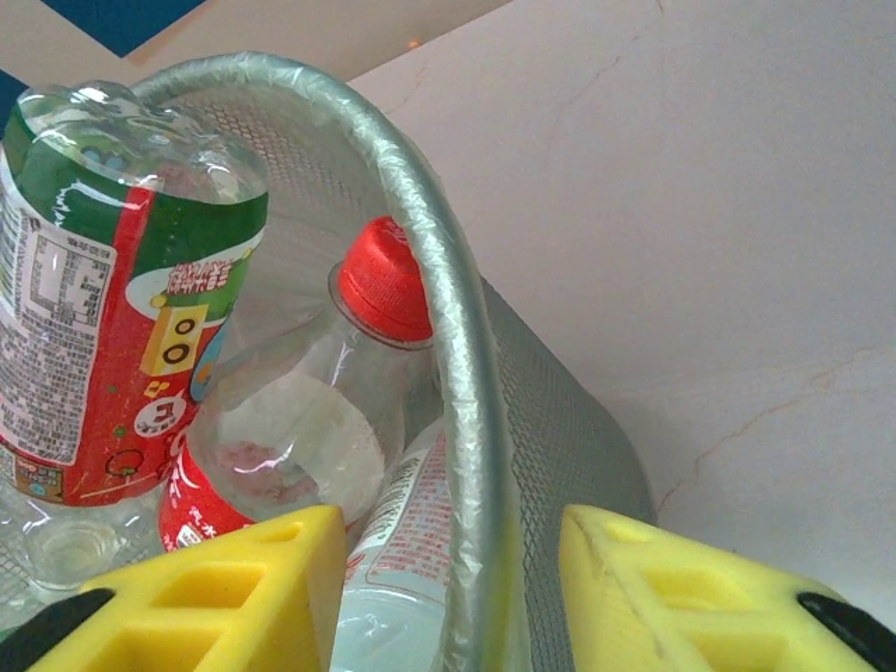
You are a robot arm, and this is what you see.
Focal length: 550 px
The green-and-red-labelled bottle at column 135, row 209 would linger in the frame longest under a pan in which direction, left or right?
left

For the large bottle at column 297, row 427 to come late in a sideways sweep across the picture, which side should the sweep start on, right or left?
right

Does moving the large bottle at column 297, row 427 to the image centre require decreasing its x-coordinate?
no

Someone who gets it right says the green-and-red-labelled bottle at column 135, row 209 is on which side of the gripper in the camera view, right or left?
left

